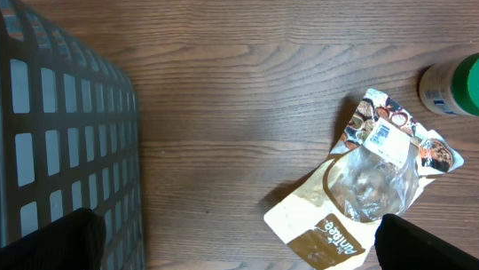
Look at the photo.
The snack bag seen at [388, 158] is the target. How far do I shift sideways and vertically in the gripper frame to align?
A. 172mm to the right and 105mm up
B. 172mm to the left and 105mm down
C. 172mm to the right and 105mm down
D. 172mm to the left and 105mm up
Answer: C
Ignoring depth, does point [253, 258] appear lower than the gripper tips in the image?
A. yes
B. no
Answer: A
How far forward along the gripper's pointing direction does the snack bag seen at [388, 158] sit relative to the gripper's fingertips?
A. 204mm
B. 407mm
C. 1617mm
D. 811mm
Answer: A
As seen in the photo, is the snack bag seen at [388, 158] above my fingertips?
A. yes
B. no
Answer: A
